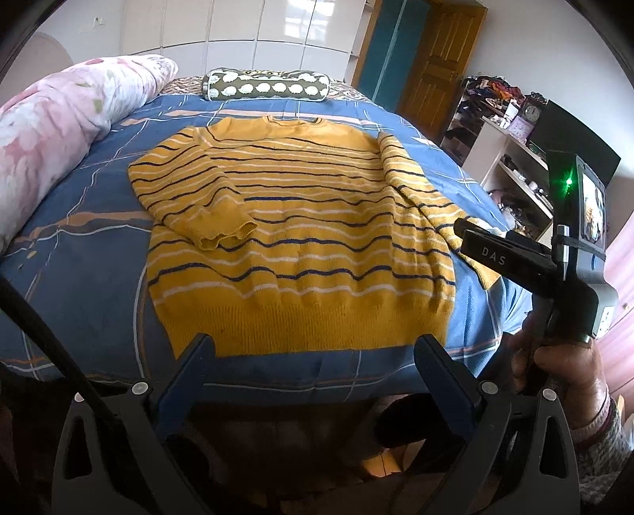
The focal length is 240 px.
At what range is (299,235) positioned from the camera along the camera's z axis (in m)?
0.257

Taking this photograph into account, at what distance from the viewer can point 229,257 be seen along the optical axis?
0.227m

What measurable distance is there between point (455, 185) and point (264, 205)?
0.414 m

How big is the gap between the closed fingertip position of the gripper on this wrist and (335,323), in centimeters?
7.6

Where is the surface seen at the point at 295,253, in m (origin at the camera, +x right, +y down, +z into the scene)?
(-0.020, -0.012, 0.245)

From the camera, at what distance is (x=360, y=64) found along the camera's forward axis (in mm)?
2127

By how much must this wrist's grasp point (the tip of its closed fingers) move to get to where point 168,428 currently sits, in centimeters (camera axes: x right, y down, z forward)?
(-5.0, 2.1, -7.3)

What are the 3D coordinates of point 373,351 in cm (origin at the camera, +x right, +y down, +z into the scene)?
(5.8, 8.6, 22.9)

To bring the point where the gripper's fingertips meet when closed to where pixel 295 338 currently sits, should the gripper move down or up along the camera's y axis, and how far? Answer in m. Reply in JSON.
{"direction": "down", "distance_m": 0.023}

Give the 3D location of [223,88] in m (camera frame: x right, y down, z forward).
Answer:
(-0.274, -0.528, 0.545)

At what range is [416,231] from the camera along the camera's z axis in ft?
1.018

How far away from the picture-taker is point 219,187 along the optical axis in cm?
27.5

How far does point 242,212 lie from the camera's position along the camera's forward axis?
0.247m

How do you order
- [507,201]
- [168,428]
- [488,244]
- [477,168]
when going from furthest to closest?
[477,168] → [507,201] → [488,244] → [168,428]

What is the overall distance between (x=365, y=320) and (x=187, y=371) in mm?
164

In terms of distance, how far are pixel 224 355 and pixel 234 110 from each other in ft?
2.023

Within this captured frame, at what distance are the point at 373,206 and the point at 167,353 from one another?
0.937 ft

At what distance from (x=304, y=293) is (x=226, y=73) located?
0.720m

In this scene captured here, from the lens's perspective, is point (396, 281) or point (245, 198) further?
point (245, 198)

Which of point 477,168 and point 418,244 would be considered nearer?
point 418,244

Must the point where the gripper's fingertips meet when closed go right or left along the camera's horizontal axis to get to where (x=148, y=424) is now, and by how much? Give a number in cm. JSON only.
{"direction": "left", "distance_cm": 4.7}

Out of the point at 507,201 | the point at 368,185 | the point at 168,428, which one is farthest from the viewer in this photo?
the point at 507,201

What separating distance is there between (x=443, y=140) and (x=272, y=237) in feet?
8.552

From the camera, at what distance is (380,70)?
7.861 feet

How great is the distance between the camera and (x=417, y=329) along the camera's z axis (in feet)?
0.757

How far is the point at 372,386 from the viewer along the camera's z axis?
0.818 feet

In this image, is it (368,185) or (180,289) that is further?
(368,185)
